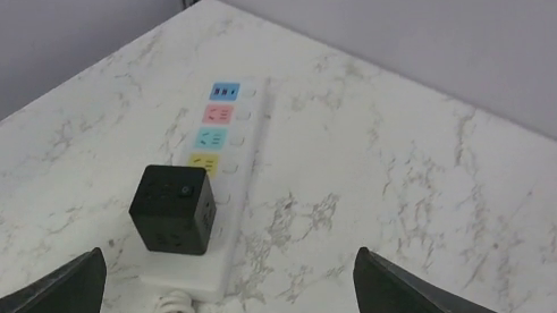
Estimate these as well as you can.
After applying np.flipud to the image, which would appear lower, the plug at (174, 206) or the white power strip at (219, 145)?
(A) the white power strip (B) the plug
(A) the white power strip
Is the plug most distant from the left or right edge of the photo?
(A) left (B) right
(B) right
